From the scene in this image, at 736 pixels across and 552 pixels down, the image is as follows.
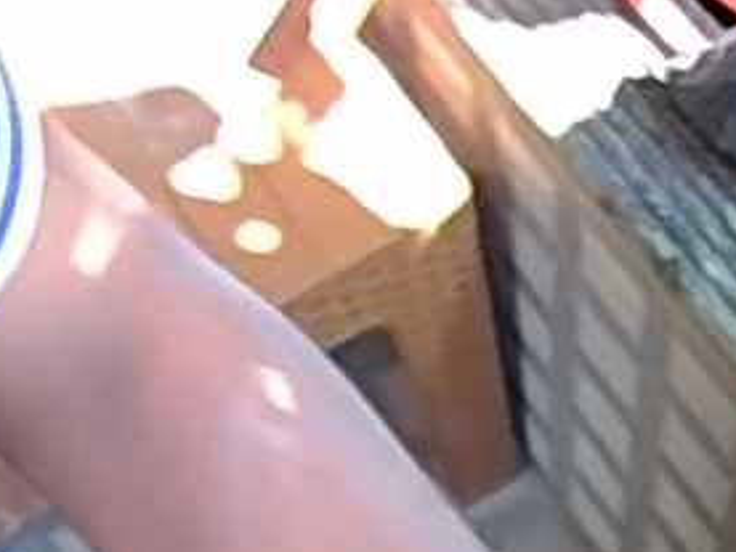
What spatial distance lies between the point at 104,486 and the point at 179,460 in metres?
0.024

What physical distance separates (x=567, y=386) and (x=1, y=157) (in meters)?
1.032

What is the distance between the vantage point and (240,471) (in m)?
0.455

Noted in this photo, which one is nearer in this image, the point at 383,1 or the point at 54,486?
the point at 54,486

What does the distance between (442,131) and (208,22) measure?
0.180 meters

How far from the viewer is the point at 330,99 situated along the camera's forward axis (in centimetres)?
131.8

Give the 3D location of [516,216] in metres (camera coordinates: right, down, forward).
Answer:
(0.103, -0.041, 1.326)

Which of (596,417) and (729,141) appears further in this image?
(596,417)

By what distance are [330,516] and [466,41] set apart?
82.8cm

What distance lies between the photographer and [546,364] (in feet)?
4.652

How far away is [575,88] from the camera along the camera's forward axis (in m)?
1.203

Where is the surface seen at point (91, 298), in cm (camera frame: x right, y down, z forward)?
(-6.5, 0.5, 46.4)

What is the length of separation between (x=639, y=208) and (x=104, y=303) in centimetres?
74.5

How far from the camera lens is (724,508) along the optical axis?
1.286 meters

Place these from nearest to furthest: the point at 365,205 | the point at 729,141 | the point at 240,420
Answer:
1. the point at 240,420
2. the point at 729,141
3. the point at 365,205

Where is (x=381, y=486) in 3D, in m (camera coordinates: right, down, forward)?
(0.003, 0.049, 0.452)

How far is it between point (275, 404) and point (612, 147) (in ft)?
2.496

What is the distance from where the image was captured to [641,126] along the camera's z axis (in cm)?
118.8

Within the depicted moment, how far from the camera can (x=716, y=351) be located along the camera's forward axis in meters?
1.148

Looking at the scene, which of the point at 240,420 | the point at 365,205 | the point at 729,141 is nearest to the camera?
the point at 240,420

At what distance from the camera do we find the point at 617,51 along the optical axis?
1.223 metres

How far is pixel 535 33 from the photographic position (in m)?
1.232

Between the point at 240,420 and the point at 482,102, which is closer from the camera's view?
the point at 240,420
